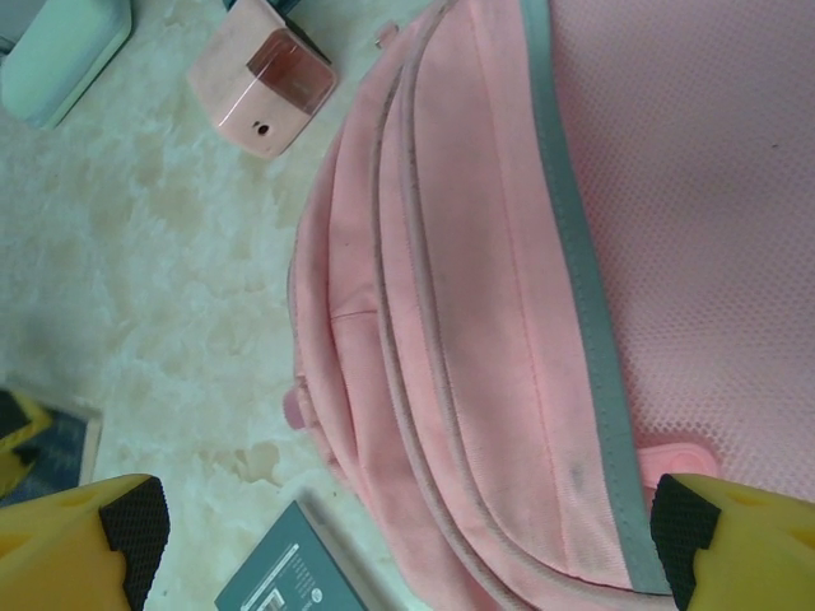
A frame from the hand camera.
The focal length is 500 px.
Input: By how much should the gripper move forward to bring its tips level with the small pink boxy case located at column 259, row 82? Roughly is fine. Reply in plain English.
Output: The small pink boxy case located at column 259, row 82 lies ahead of the gripper tips, along the gripper axis, by 26 centimetres.
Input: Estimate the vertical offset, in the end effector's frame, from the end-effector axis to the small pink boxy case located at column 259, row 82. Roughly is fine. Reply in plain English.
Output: In the gripper's frame, the vertical correction needed to align with the small pink boxy case located at column 259, row 82 is 7 centimetres up.
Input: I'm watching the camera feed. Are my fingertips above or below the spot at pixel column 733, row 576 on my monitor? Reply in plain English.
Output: The fingertips appear above the spot at pixel column 733, row 576 in the image.
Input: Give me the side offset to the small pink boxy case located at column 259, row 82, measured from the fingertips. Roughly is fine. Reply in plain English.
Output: The TCP must translate sideways to align with the small pink boxy case located at column 259, row 82, by 9 centimetres to the left.
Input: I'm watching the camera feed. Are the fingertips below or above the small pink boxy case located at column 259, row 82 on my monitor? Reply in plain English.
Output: The fingertips appear below the small pink boxy case located at column 259, row 82 in the frame.
